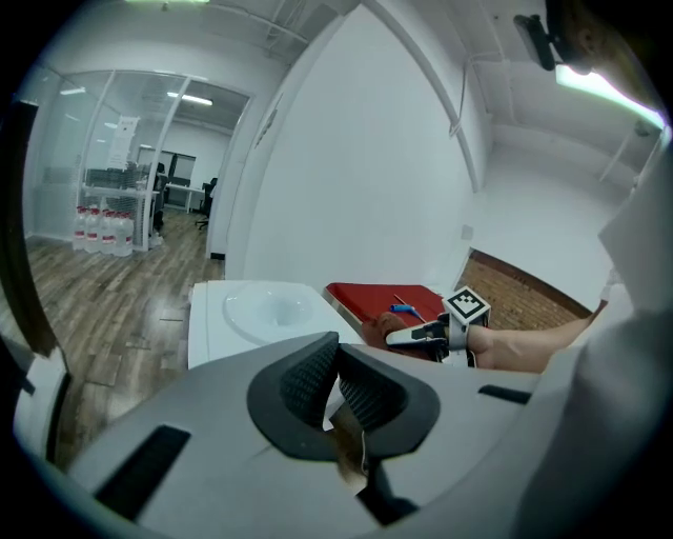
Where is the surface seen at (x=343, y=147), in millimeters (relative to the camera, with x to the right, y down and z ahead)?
(24, -435, 513)

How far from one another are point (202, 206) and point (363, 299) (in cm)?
408.5

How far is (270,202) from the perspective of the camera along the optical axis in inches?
18.22

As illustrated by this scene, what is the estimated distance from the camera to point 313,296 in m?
0.390

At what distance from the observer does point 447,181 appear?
106.7 centimetres

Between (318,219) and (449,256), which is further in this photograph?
(449,256)

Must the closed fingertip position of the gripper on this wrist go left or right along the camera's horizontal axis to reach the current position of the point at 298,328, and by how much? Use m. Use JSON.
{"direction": "left", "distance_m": 0.071}

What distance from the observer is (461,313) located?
8.67 inches

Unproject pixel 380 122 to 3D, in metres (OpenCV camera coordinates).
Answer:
(0.188, -0.619, 0.541)

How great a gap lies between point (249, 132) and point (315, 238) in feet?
6.915

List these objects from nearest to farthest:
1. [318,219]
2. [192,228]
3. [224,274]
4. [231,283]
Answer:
[231,283] → [318,219] → [224,274] → [192,228]

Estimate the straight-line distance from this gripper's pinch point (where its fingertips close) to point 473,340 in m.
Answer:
0.230

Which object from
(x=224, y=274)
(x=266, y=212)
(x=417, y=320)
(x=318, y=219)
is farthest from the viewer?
(x=224, y=274)

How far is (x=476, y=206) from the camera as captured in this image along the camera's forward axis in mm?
1697

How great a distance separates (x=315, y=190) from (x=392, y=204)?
457 mm

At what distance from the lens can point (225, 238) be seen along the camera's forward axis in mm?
1936

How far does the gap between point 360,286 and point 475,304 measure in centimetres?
64.7

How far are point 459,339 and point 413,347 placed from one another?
0.264 feet

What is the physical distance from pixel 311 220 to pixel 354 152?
32.5 centimetres

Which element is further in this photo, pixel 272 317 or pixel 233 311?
pixel 272 317

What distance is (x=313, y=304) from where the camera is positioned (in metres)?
0.332

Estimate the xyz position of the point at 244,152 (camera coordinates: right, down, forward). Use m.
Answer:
(-1.179, -1.442, 1.608)

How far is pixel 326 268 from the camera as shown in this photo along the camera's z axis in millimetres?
711

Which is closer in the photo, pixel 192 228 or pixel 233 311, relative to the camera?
pixel 233 311

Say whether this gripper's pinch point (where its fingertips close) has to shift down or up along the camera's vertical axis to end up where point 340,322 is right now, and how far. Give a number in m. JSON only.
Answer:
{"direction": "down", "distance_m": 0.069}

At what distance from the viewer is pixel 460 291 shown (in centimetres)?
25.5

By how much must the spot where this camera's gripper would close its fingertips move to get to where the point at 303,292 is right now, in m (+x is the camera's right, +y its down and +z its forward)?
(-0.089, 0.012, 0.265)
